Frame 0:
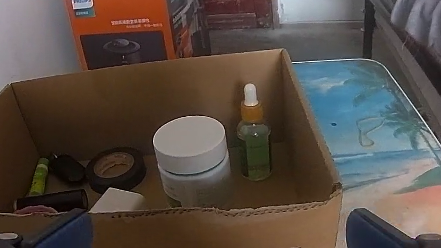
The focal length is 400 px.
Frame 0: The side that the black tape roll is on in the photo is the left.
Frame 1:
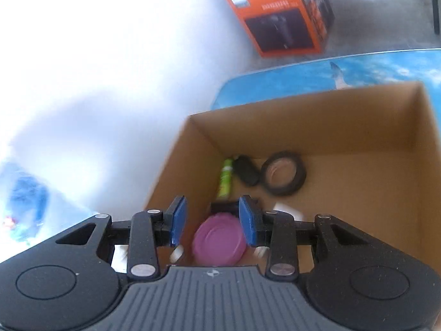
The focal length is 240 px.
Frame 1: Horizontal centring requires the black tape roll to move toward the left.
